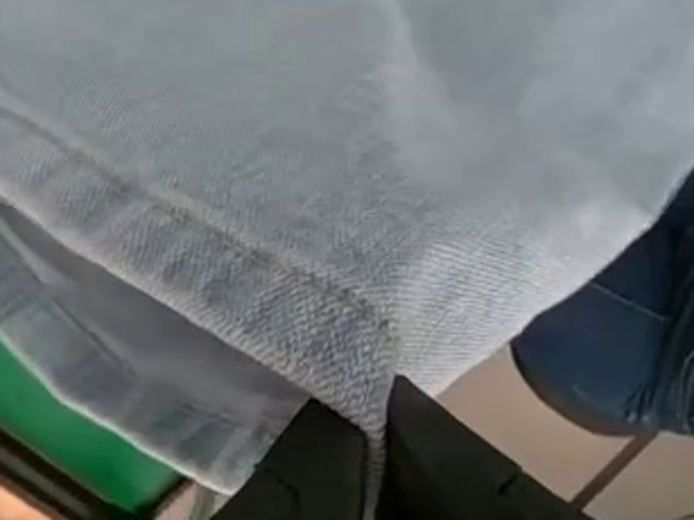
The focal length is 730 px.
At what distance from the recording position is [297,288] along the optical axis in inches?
4.27

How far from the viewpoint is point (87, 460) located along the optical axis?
43.7 cm

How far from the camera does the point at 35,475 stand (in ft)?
1.38

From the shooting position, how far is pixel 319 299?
0.11 m

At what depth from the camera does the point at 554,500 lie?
68 mm

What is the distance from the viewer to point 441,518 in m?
0.07

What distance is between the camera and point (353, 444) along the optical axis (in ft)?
0.26

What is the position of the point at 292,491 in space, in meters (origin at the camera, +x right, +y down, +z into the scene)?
(-0.005, 0.021, 0.067)

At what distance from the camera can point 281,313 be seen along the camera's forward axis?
107 millimetres

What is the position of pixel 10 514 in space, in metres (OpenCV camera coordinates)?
(-0.205, 0.155, 0.423)

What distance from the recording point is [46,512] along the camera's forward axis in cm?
43.2
